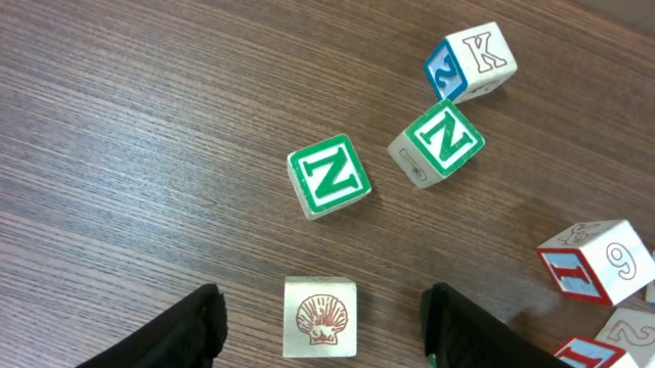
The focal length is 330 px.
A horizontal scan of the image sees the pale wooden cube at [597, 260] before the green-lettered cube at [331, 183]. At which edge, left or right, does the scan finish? Left
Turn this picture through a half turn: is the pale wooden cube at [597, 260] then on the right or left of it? Left
